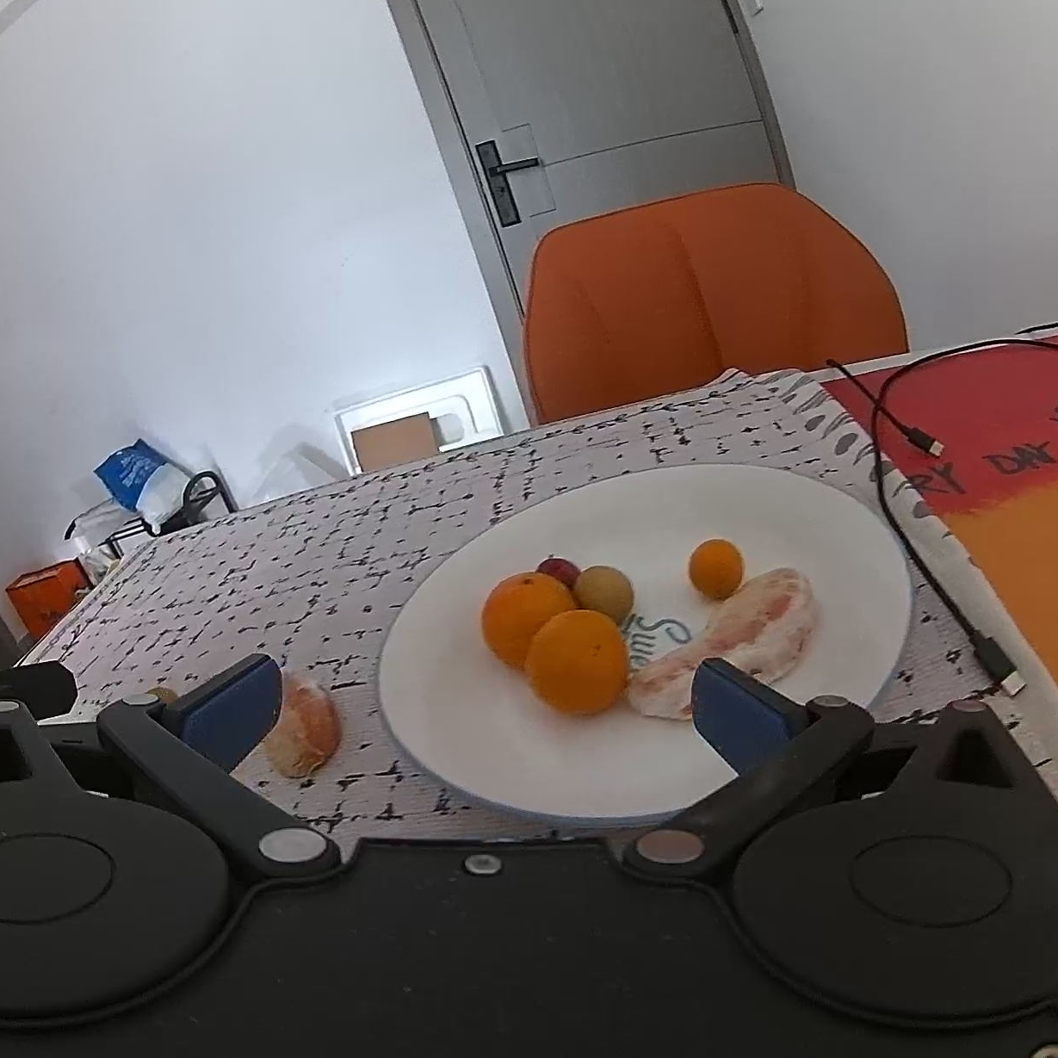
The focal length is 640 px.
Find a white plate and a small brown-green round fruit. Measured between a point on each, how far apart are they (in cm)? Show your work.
White plate: pixel (453, 706), depth ≈ 23.9 cm
Small brown-green round fruit: pixel (601, 590), depth ≈ 26.2 cm
Gap in the image plane ≈ 7.4 cm
Depth gap = 26.2 - 23.9 = 2.3 cm
Distance = √(gap in the image plane² + depth gap²) = √(7.4² + 2.3²) = 7.7 cm
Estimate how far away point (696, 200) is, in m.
0.733
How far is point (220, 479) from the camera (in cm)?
196.4
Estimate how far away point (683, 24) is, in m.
1.254
